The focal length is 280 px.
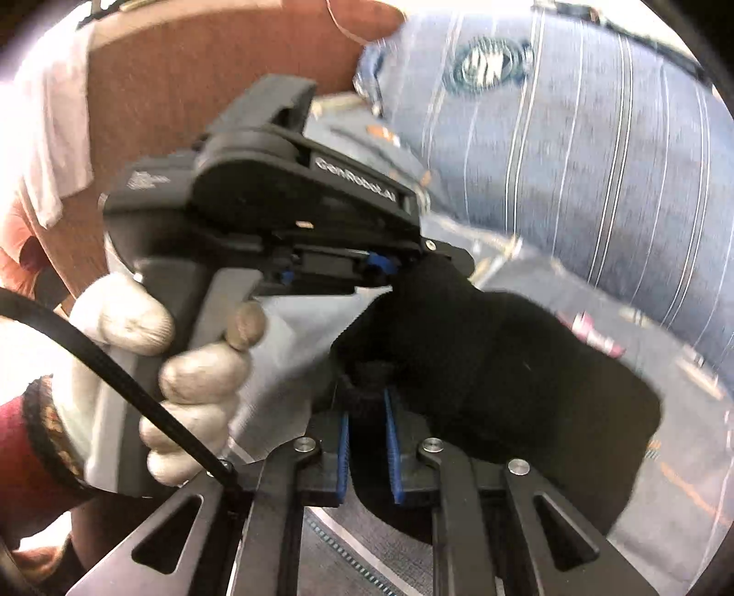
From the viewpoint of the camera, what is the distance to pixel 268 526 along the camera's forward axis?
0.049 m

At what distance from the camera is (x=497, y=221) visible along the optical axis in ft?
1.307

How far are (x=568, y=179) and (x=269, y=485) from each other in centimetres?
45.7

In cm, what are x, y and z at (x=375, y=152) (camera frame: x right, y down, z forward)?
(1.8, -25.7, 39.3)

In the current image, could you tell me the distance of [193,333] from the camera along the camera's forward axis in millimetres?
88

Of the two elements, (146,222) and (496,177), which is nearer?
(146,222)

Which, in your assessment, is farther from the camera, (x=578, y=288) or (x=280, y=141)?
(x=578, y=288)

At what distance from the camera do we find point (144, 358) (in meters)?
0.077

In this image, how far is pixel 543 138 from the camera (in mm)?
289

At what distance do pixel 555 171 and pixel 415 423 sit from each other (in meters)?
0.411

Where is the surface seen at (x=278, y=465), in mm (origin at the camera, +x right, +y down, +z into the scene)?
(-24, 42, 70)

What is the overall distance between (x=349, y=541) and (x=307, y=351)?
160 millimetres

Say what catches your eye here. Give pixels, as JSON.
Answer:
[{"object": "wooden headboard", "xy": [207, 92]}, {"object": "pants", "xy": [500, 367]}]

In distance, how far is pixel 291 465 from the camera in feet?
0.231

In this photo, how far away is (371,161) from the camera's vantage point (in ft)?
1.237

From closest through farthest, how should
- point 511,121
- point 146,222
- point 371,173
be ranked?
point 146,222 → point 371,173 → point 511,121

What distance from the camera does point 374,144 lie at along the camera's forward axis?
39.4cm

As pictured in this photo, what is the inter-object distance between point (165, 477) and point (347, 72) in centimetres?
75.1
